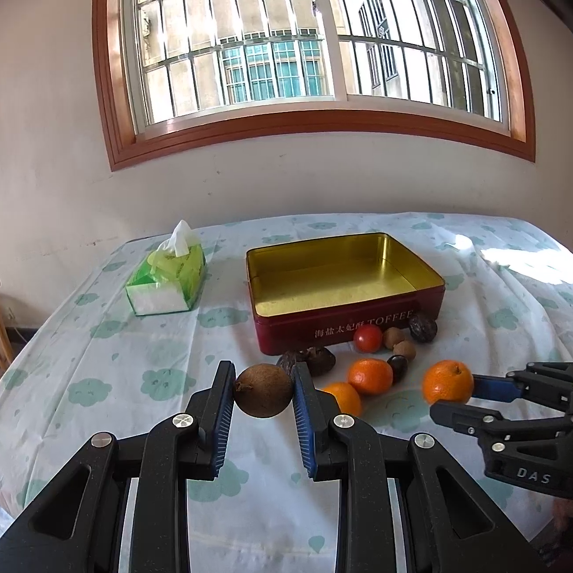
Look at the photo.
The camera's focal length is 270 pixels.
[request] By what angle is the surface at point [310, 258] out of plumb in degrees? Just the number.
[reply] 3
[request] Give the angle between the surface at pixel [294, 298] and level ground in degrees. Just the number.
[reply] 1
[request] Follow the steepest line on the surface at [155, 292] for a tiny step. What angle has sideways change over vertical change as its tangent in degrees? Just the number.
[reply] 8
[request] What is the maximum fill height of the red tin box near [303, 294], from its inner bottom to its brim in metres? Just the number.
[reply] 0.047
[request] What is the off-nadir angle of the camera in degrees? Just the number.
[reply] 58
